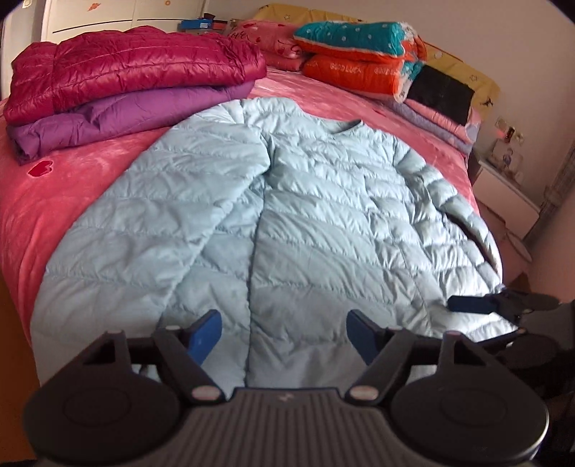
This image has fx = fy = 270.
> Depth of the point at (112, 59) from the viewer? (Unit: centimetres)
~25.7 centimetres
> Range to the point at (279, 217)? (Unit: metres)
~0.244 metres
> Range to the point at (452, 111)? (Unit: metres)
~1.095 metres
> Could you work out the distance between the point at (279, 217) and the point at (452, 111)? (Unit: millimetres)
~1428 millimetres
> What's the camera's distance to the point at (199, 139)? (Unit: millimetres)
~293 millimetres
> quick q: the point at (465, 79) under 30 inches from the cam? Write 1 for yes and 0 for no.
0
